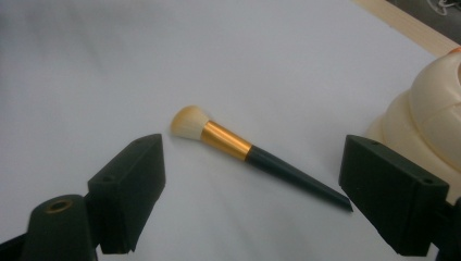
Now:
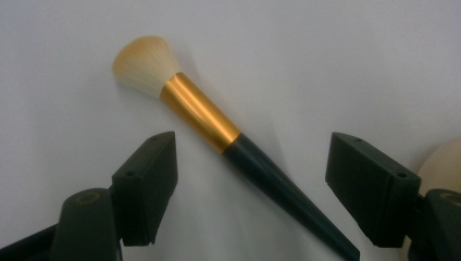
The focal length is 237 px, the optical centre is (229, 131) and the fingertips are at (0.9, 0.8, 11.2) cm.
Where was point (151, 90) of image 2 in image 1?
[196, 133]
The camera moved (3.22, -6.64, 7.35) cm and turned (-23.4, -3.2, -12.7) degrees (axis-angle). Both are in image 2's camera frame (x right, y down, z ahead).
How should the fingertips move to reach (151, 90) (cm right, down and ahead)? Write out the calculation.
In image 1: (196, 133)
Lens distortion: small
Without the rotation = (196, 133) rotated by (23.4, 3.2, 12.7) degrees = (219, 25)
Disparity in x = 219 − 151 = 68 px
Pixels from centre = 219 − 229 = -10 px
Depth = (focal length × move right − pixels from centre × move ahead) / disparity = (237 × 3.22 − (-10) × 7.35) / 68 = (763.14 − (-73.5)) / 68 = 836.64 / 68 = 12.3 cm
Right of the camera = (x − centre x) × depth / focal length = (151 − 229) × 12.3 / 237 = -4.0 cm
Down from the camera = (y − centre y) × depth / focal length = (90 − 131) × 12.3 / 237 = -2.1 cm
Offset = (right, down, depth) − fingertips = (-4.0, -2.1, 12.3) − (0.9, 0.8, 11.2) = (-4.9, -2.9, 1.1) cm
If I closed now, would that point be between the fingertips? no
